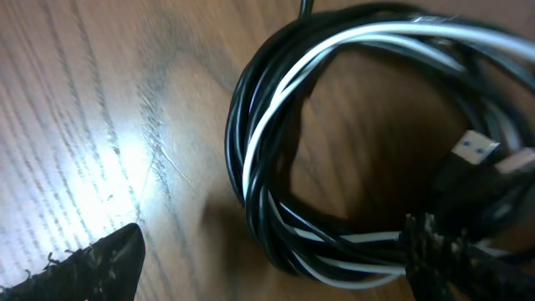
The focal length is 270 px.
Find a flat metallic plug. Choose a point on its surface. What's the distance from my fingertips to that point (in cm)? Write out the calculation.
Where the fingertips would meet: pixel (264, 249), depth ~ 9.5 cm
Flat metallic plug: pixel (472, 150), depth ~ 12.0 cm
Forward = object depth - fingertip depth = 12.0 - 9.5 = 2.5 cm
Right of the fingertips ~ 9.3 cm
Down from the fingertips ~ -3.4 cm
Distance = sqrt(forward**2 + right**2 + down**2) = sqrt(2.5**2 + 9.3**2 + (-3.4)**2) = 10.2 cm
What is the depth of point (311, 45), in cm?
11.5
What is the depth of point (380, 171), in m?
0.140
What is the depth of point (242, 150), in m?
0.117
